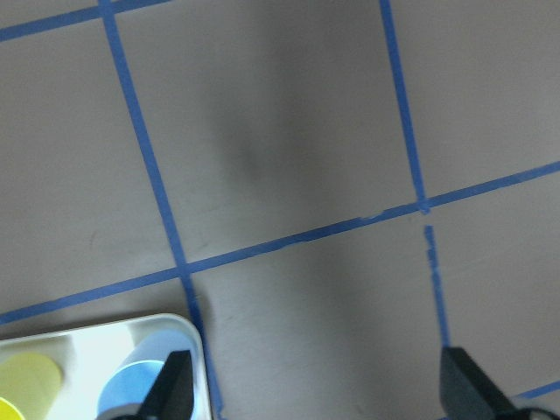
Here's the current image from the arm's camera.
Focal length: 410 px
**Question:** I need the distance between the fingertips and the cup at (30, 376). (in millimeters) Roughly is fine. Digits only.
**Answer:** 307

